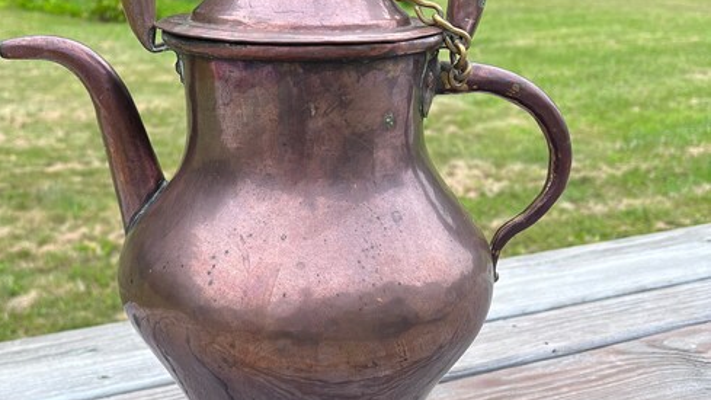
1. What's the depth to the domed lid seen at column 297, row 9?
672 mm
